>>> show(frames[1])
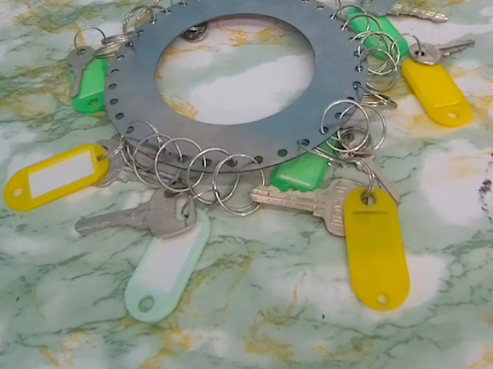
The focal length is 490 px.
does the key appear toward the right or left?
Right
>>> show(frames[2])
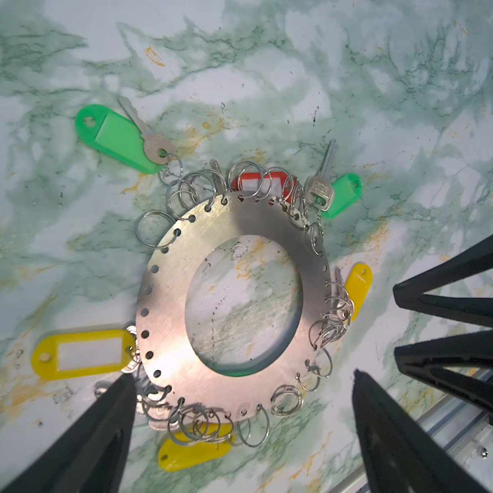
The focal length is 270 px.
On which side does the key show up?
Left
